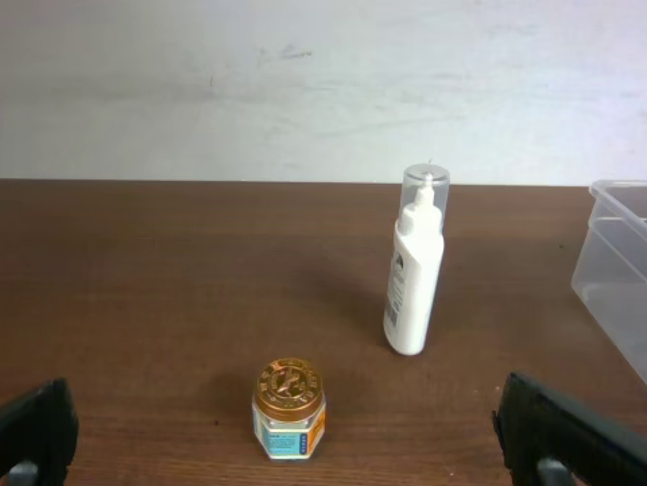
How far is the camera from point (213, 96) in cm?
57.7

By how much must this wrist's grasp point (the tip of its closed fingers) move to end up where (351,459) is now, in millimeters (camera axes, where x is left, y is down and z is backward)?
(-24, 99, -174)

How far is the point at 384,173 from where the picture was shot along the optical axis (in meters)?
0.633

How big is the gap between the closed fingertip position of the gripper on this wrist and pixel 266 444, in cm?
19.0

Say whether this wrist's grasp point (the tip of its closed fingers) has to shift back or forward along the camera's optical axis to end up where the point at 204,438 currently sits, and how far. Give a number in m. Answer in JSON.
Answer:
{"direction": "forward", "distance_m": 0.182}

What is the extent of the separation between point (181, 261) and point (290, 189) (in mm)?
213

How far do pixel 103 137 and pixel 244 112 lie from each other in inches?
8.30

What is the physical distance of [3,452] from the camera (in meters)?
0.068

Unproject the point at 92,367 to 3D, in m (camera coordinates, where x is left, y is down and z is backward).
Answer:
(0.178, 0.096, -0.322)

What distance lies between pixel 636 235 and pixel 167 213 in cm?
47.7

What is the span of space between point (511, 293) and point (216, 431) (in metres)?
0.294

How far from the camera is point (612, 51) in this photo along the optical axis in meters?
0.552

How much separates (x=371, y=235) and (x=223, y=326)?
0.214m

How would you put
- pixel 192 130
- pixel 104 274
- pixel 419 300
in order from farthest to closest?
pixel 192 130
pixel 104 274
pixel 419 300

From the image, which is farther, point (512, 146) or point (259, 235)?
point (512, 146)

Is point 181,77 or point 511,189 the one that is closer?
point 181,77

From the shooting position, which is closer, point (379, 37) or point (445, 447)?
point (445, 447)

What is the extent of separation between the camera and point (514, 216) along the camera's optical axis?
56.0 centimetres

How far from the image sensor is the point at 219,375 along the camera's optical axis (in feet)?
1.054

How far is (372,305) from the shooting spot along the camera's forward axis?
0.399 metres

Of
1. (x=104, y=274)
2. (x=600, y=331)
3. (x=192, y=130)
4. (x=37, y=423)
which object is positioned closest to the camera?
(x=37, y=423)

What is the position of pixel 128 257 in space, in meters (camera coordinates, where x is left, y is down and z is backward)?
(0.210, 0.015, -0.456)

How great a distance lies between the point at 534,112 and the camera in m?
0.590

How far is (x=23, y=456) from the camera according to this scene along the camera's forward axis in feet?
0.244

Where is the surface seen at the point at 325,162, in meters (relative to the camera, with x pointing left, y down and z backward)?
(-0.001, -0.114, -0.625)

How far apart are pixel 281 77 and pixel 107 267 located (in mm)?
320

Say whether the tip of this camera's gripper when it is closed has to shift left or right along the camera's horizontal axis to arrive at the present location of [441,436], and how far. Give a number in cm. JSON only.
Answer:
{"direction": "right", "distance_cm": 8.3}
